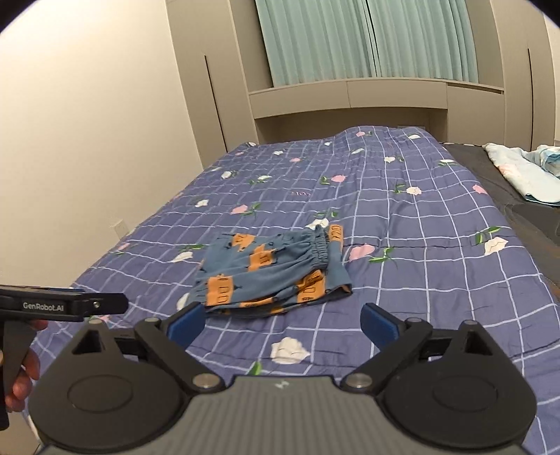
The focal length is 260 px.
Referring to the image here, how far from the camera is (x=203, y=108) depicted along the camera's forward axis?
5.858ft

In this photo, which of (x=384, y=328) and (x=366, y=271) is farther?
(x=366, y=271)

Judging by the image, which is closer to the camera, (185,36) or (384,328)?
(384,328)

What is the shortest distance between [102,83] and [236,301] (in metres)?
1.613

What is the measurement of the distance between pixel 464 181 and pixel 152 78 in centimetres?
194.3

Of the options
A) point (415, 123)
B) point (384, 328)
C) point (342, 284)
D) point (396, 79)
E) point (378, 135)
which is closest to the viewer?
point (384, 328)

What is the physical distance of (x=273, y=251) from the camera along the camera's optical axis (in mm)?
400

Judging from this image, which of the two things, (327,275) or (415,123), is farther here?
(415,123)

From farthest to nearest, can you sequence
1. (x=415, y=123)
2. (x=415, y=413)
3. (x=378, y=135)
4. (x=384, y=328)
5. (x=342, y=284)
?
(x=415, y=123) → (x=378, y=135) → (x=342, y=284) → (x=384, y=328) → (x=415, y=413)

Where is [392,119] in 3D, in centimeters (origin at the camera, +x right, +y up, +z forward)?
(79.0, 88.7, 160.5)

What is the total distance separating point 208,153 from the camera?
2011mm

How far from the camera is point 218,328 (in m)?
0.337

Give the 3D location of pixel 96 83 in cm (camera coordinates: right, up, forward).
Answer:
(-109.7, 93.9, 100.4)

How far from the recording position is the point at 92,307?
0.164 m

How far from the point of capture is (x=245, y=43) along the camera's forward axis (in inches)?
59.46

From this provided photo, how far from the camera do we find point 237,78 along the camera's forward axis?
1590 mm

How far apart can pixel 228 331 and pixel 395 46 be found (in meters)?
2.260

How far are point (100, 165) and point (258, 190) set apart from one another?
3.590 feet

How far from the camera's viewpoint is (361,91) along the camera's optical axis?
1435 millimetres

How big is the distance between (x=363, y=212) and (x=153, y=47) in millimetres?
1963

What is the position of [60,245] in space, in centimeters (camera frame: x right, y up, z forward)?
(-114.0, -1.3, 96.0)

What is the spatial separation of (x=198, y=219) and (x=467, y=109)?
1.777 meters

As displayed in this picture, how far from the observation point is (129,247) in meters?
0.603
